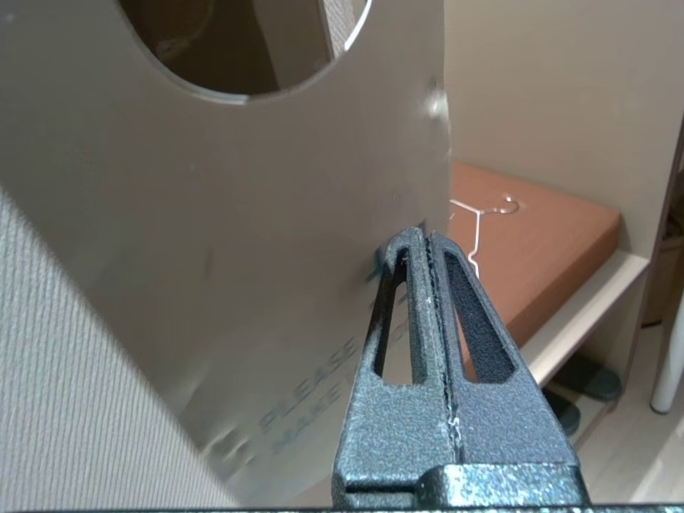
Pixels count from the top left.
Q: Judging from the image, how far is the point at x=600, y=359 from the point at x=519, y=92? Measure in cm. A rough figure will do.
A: It comes to 61 cm.
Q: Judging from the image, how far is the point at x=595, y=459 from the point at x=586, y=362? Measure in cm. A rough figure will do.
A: It comes to 20 cm.
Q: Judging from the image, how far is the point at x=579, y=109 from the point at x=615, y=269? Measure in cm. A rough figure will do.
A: It comes to 28 cm.
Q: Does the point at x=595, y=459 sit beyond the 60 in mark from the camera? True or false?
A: false
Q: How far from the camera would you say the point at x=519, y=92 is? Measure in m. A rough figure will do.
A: It's 0.80 m away.
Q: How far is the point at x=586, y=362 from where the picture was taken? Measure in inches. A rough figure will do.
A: Approximately 39 in.
